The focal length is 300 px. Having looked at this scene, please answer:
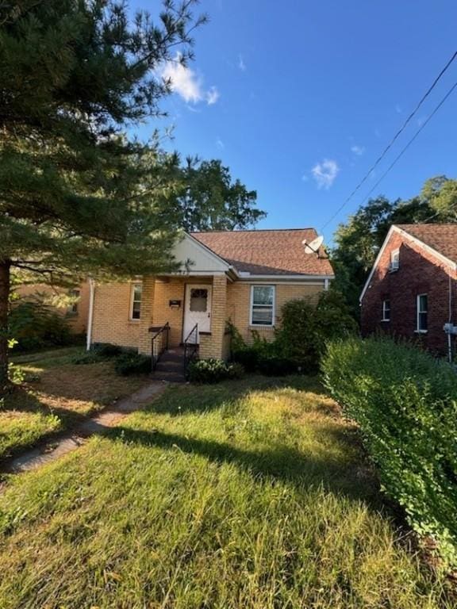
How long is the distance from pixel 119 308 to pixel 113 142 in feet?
24.7

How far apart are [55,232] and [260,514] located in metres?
5.39

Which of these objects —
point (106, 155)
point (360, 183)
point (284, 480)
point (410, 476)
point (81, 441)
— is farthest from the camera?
point (360, 183)

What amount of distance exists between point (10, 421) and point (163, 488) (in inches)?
132

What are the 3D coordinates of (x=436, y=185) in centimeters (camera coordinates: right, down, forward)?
(1965, -1126, 2823)

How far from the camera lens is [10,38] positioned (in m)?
3.64

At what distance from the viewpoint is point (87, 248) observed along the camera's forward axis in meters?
5.48

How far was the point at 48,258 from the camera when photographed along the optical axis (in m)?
5.78

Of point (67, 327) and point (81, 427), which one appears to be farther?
point (67, 327)

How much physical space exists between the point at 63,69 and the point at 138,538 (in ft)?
18.3

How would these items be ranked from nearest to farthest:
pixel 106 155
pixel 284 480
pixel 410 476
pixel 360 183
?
pixel 410 476 < pixel 284 480 < pixel 106 155 < pixel 360 183

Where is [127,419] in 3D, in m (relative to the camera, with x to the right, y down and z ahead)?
(-1.82, 2.06, 5.37)

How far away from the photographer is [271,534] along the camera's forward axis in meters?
2.54

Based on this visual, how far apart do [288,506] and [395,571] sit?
3.14 feet

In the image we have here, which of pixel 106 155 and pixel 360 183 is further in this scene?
pixel 360 183

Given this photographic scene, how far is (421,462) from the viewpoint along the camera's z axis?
2.29m

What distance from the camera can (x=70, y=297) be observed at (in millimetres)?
7602

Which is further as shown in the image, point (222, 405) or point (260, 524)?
point (222, 405)

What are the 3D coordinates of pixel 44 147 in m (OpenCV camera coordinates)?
(-3.30, -2.81, 5.36)

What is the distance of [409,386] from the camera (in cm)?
267

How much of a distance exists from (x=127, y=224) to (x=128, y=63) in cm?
259

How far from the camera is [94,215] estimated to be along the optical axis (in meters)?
5.03

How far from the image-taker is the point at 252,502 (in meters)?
2.95
